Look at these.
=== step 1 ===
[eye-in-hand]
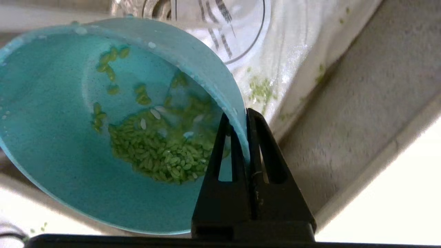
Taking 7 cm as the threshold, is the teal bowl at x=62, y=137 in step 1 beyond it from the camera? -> Yes.
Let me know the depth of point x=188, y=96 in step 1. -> 15.8 cm.
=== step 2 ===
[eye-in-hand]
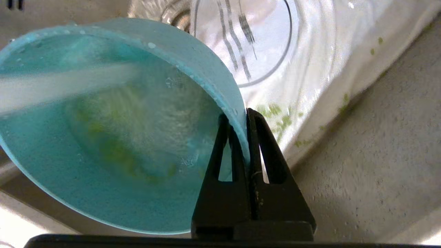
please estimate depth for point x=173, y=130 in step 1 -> 17.1 cm.
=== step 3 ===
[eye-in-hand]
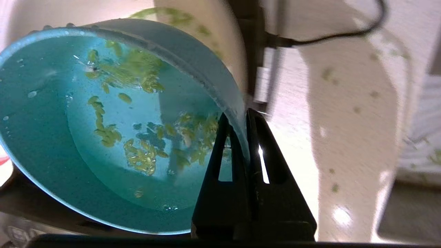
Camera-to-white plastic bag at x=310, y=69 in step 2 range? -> 32.4 cm.
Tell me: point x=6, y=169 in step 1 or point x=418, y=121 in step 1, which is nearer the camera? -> Point x=418, y=121 in step 1.
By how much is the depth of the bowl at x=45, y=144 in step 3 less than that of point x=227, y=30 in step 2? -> 18.7 cm.
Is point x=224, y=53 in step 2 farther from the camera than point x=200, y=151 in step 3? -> Yes.
